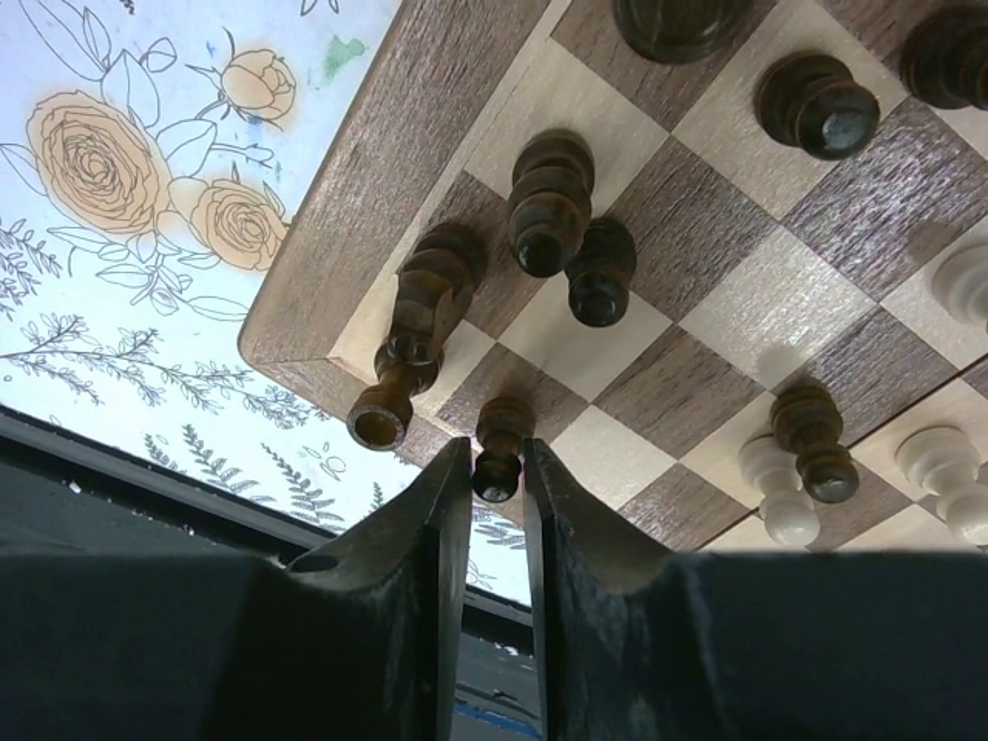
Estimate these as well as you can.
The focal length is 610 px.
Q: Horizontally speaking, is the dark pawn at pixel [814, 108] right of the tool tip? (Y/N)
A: Y.
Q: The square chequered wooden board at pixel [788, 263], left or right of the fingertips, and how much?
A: 6.4 cm right.
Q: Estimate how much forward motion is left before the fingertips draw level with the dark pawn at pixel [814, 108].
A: 0.9 cm.
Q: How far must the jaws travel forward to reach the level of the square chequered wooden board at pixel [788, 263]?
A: 2.0 cm.
